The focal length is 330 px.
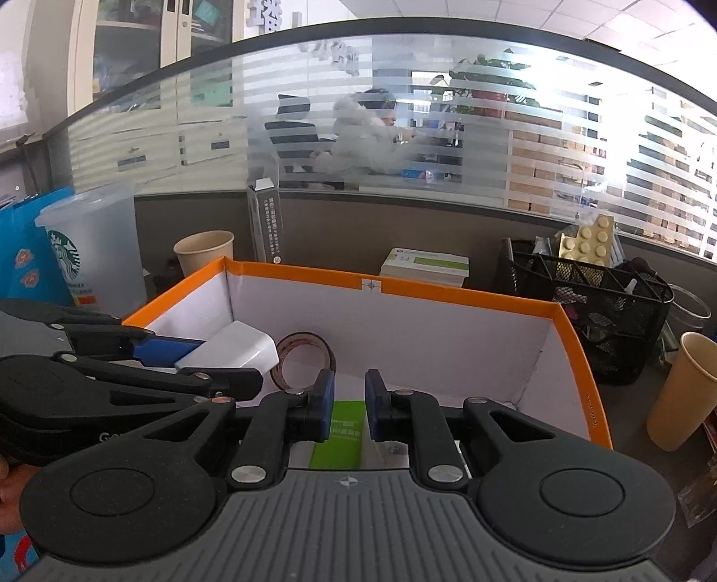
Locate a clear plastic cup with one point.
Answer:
[90, 242]

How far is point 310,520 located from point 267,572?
0.012 meters

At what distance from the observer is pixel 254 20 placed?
5.064ft

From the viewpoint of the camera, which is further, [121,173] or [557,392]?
[121,173]

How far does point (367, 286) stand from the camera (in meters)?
0.250

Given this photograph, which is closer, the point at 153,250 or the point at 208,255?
the point at 208,255

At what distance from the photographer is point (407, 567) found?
0.115ft

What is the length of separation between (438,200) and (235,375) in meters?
0.296

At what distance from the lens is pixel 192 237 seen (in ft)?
1.291

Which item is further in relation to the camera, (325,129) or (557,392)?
(325,129)

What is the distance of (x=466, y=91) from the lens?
29.5 centimetres

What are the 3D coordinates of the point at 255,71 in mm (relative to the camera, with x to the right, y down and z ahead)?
(-119, -296, 353)

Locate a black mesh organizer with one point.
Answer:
[592,296]

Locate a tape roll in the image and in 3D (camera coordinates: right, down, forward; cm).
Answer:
(305, 358), at (-3.8, 5.6, 30.1)

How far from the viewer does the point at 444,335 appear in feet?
0.811

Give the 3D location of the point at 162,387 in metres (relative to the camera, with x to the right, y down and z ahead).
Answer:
(-0.072, 0.035, 0.114)

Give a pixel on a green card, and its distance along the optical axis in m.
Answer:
(343,430), 0.231 m

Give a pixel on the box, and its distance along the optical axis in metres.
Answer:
(448,291), 0.231 metres

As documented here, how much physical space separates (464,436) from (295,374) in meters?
0.222

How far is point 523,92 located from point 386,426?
1.187ft

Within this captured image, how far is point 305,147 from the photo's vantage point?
38.5 centimetres

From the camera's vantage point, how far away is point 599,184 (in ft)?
0.932
